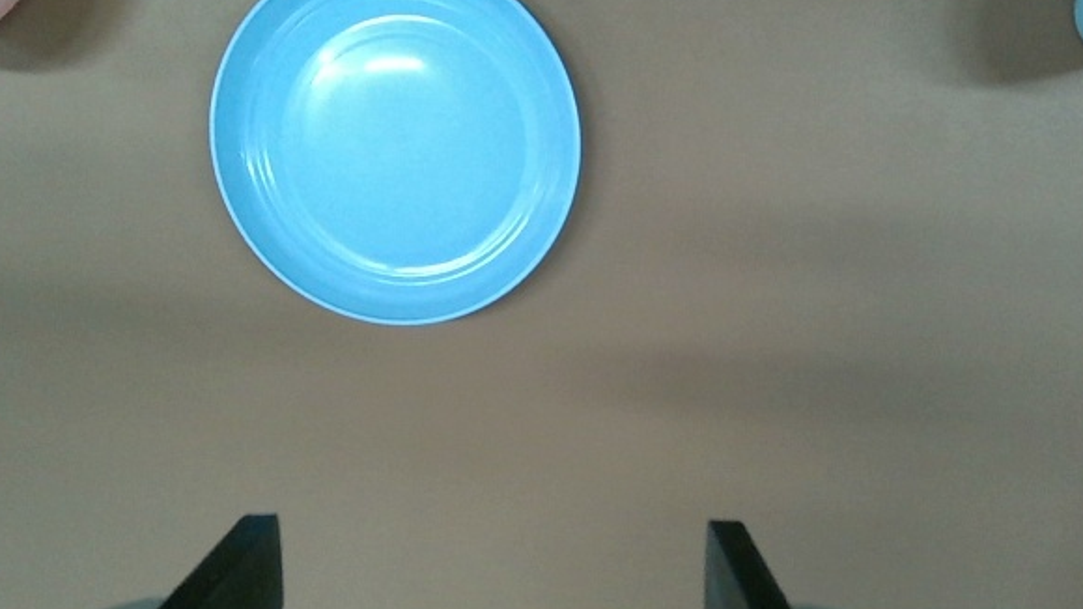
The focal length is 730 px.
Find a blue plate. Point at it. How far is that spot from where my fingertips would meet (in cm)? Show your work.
Where the fingertips would meet: pixel (500, 537), depth ≈ 16.4 cm
Blue plate: pixel (396, 129), depth ≈ 40.1 cm
Forward = object depth − fingertip depth = 40.1 − 16.4 = 23.7 cm
Right of the fingertips ≈ -7.3 cm
Down from the fingertips ≈ -14.0 cm
Total distance = √(forward² + right² + down²) = √(23.7² + (-7.3)² + (-14.0)²) = 28.5 cm
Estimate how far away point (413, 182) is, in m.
0.407
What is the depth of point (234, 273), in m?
0.428
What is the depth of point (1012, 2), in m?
0.380
